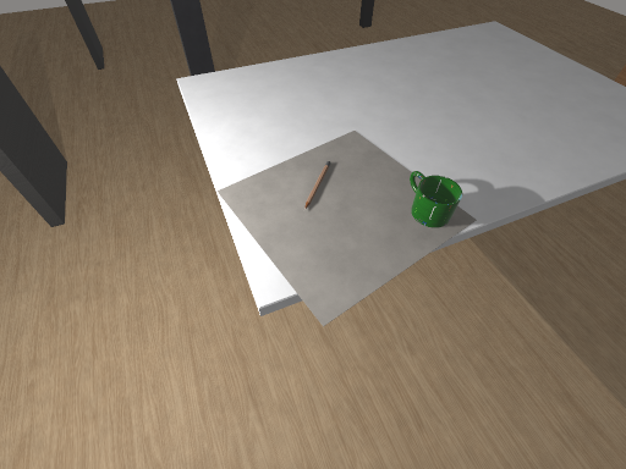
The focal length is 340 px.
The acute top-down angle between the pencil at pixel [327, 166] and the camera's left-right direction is 70°.
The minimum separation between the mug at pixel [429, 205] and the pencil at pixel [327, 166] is 17 cm.
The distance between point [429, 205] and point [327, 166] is 23 cm.
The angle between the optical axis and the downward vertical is 39°.
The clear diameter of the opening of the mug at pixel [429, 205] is 7 cm.
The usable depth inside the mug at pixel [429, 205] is 6 cm.
